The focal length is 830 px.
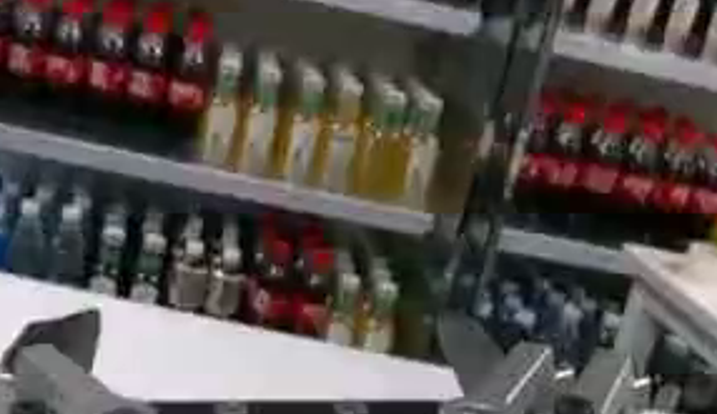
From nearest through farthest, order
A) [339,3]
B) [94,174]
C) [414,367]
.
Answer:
1. [414,367]
2. [339,3]
3. [94,174]

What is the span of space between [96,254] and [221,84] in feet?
1.252

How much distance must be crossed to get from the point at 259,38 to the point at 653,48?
0.746m

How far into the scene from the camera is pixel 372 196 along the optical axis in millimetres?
1498

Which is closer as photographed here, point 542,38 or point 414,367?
point 414,367

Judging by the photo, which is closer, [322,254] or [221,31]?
[322,254]

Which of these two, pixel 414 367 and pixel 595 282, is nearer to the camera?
pixel 414 367

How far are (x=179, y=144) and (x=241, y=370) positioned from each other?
2.807 ft

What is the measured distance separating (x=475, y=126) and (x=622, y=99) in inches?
21.54

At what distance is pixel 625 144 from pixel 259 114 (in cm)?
66.6

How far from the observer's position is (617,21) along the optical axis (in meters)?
1.546

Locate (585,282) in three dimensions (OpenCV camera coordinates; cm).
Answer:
(43.9, 14.4, 175.8)

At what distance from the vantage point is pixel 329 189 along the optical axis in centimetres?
147.5

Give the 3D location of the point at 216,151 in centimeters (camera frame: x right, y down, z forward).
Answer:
(-24.9, -9.6, 142.4)

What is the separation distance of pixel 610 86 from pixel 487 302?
0.553 metres

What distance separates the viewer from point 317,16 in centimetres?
171.6

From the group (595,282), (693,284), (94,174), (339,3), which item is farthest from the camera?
(595,282)

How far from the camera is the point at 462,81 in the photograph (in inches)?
58.63

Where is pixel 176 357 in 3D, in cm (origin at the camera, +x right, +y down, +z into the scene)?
(-13.9, 11.3, 62.6)

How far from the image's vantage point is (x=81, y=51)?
1346 mm

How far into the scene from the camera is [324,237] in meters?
1.632

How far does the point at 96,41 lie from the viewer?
1352 millimetres

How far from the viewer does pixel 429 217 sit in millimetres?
1500
